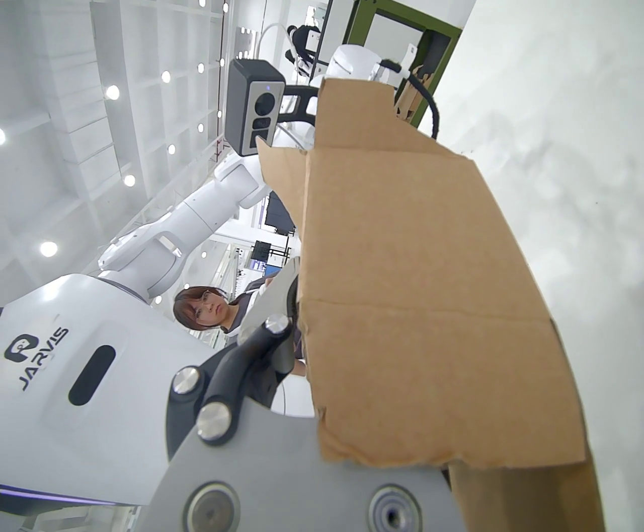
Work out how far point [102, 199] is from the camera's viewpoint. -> roughly 159.6 inches
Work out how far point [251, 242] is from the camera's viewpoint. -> roughly 241.5 inches
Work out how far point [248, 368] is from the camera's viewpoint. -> roughly 2.7 inches
